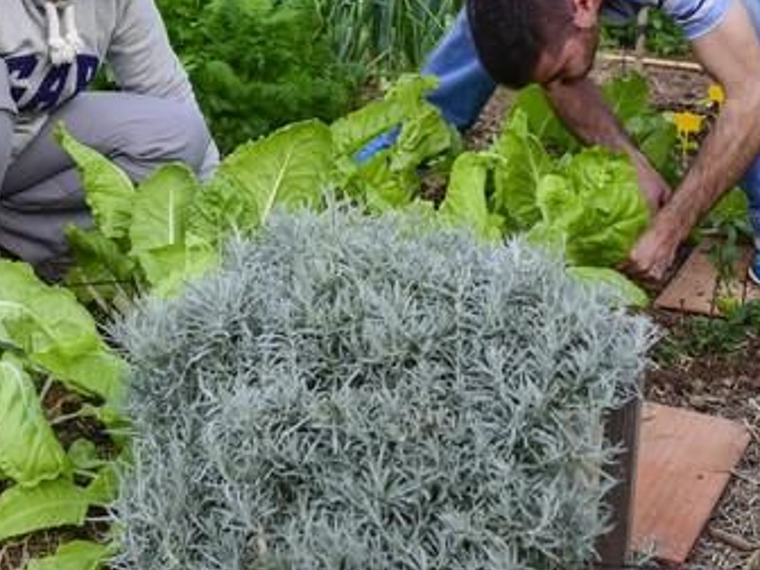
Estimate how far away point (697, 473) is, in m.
2.664
